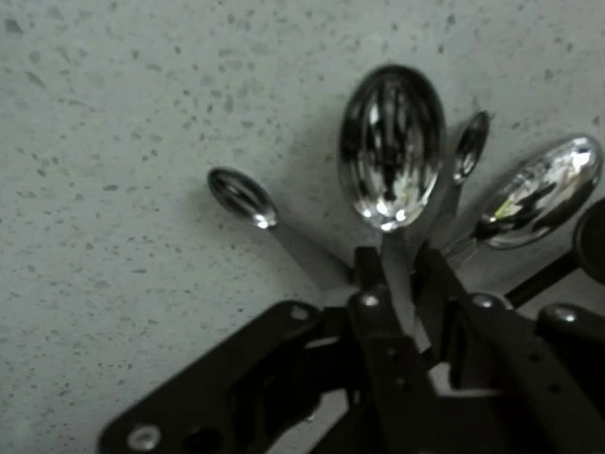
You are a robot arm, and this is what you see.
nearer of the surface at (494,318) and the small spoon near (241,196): The surface at (494,318).
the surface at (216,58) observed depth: 12.6 centimetres.
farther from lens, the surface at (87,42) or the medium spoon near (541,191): The medium spoon near (541,191).
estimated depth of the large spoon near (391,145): 13.4 centimetres.
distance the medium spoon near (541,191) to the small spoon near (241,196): 9.3 centimetres.
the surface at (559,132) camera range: 15.4 centimetres.
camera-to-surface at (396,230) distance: 15.2 centimetres.
